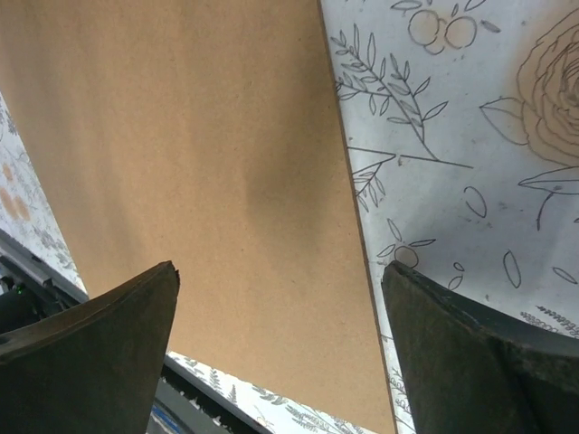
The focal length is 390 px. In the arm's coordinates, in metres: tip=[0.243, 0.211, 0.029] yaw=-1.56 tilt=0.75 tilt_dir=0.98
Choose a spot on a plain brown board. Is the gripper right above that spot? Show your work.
Plain brown board: pixel (169, 97)
Spot straight below the gripper: (317, 241)
Gap right in the image: about -0.087 m
Gap up in the image: about 0.051 m
Image right, in the arm's axes = (cos(yaw), sin(yaw)) = (cos(-1.56), sin(-1.56)) = (0.011, -1.000)
Image up, in the arm's axes = (-sin(yaw), cos(yaw)) = (1.000, 0.011)
Move = gap right * image right + gap up * image up = -0.087 * (0.011, -1.000) + 0.051 * (1.000, 0.011) = (0.050, 0.088) m
Target = tip + move = (0.243, 0.211) + (0.050, 0.088) = (0.293, 0.299) m
Length of the move = sqrt(0.050^2 + 0.088^2) = 0.101 m
Lined up (within 0.02 m)? 0.101 >= 0.02, so no
